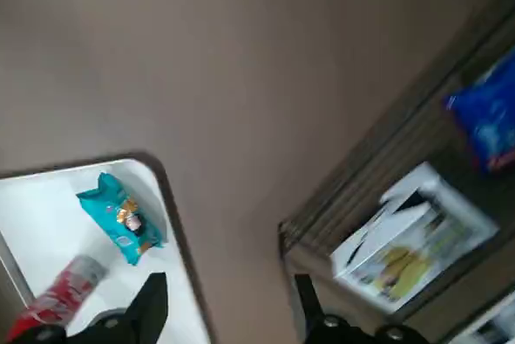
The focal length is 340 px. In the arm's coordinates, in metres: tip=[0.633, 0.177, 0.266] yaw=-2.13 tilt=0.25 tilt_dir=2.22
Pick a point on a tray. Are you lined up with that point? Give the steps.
Tray: at (37, 226)
Spot straight below the gripper: (263, 139)
Offset right in the picture ≈ -0.317 m
Offset up in the picture ≈ -0.131 m
Picture right, in the arm's axes = (cos(yaw), sin(yaw)) = (cos(-2.13), sin(-2.13)) = (-0.531, -0.848)
Picture up, in the arm's axes = (-sin(yaw), cos(yaw)) = (0.848, -0.531)
Move = offset right × picture right + offset up × picture up = -0.317 × (-0.531, -0.848) + (-0.131) × (0.848, -0.531) = (0.057, 0.338) m
Goal = tip + move = (0.633, 0.177) + (0.057, 0.338) = (0.690, 0.515) m
Distance to move = √(0.057² + 0.338²) = 0.343 m
Lined up (within 0.02 m)? 0.343 ≥ 0.02, so no
